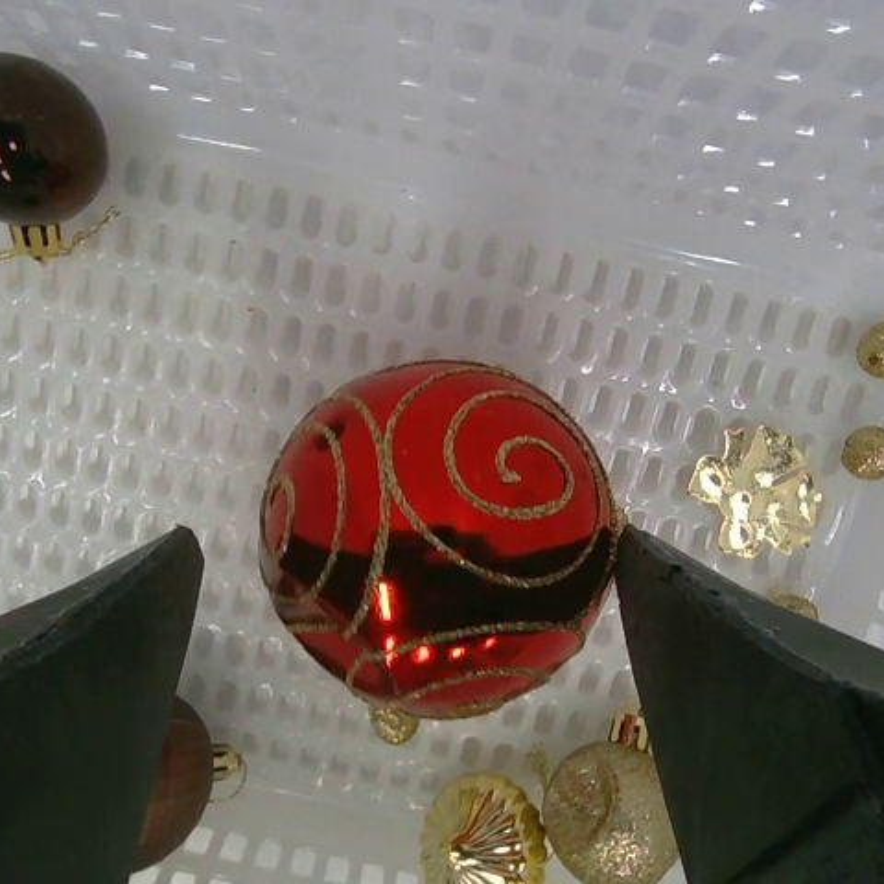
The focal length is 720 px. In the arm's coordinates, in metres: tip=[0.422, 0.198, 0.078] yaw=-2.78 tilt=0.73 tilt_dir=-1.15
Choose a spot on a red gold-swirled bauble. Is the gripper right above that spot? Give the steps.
Red gold-swirled bauble: at (437, 525)
Where the gripper would land: (409, 545)
Error right in the picture ≈ 0.006 m
Error up in the picture ≈ 0.011 m
Picture right, in the arm's axes = (cos(yaw), sin(yaw)) = (cos(-2.78), sin(-2.78)) = (-0.935, -0.354)
Picture up, in the arm's axes = (-sin(yaw), cos(yaw)) = (0.354, -0.935)
Move = error right * picture right + error up * picture up = 0.006 * (-0.935, -0.354) + 0.011 * (0.354, -0.935) = (-0.002, -0.012) m
New position = tip + move = (0.422, 0.198) + (-0.002, -0.012) = (0.420, 0.186) m
Length of the move = sqrt((-0.002)^2 + (-0.012)^2) = 0.012 m
Lined up (within 0.02 m)? 0.012 < 0.02, so yes
